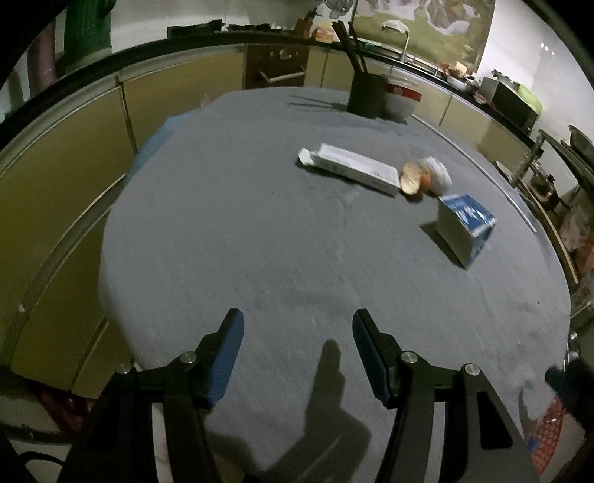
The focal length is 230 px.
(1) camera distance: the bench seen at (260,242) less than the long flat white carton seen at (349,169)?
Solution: yes
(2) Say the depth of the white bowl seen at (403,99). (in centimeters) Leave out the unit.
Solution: 38.7
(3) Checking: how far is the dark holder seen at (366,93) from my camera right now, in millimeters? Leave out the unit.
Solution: 384
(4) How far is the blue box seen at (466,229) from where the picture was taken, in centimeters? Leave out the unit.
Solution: 17.8
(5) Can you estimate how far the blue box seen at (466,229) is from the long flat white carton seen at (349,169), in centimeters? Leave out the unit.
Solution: 14.1
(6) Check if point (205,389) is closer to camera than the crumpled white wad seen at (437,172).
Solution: yes
